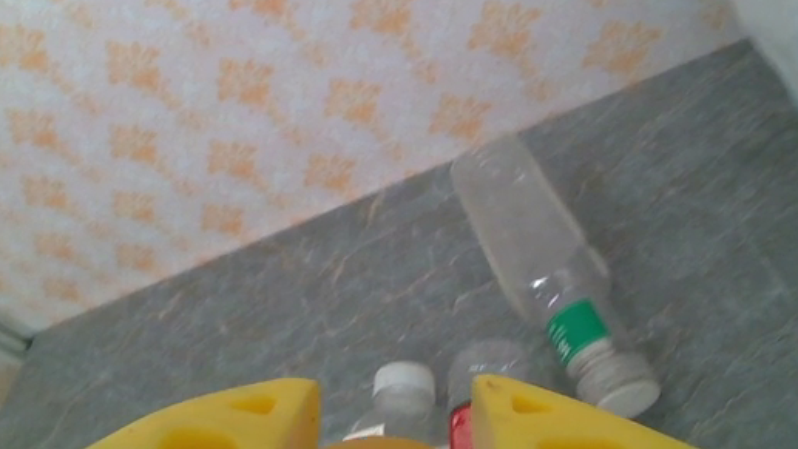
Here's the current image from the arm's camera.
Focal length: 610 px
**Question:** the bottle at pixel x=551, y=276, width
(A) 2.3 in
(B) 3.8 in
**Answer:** A

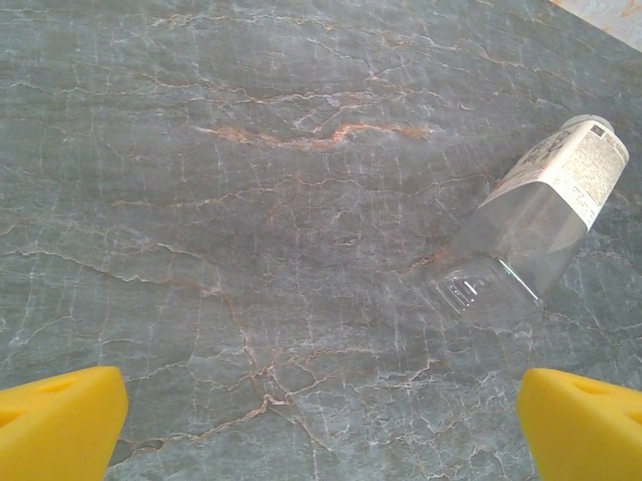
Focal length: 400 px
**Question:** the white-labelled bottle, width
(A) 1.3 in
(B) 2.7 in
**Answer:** B

